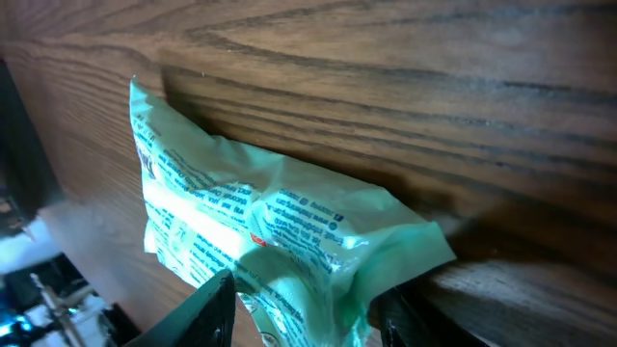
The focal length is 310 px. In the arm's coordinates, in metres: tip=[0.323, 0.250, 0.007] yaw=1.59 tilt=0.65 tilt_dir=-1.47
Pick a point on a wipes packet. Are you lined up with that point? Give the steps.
Wipes packet: pixel (318, 241)
Spot straight below the gripper: (304, 286)
Offset right in the image ≈ 0.006 m
Offset up in the image ≈ 0.023 m
Image right, in the arm's axes = (cos(yaw), sin(yaw)) = (cos(1.59), sin(1.59)) = (-0.019, 1.000)
Image up, in the arm's axes = (-sin(yaw), cos(yaw)) = (-1.000, -0.019)
Move = offset right × image right + offset up × image up = 0.006 × (-0.019, 1.000) + 0.023 × (-1.000, -0.019) = (-0.023, 0.006) m
Goal = tip + move = (0.323, 0.250) + (-0.023, 0.006) = (0.300, 0.256) m
Length of the move = √((-0.023)² + 0.006²) = 0.024 m
Lined up (within 0.02 m)? 0.024 ≥ 0.02, so no
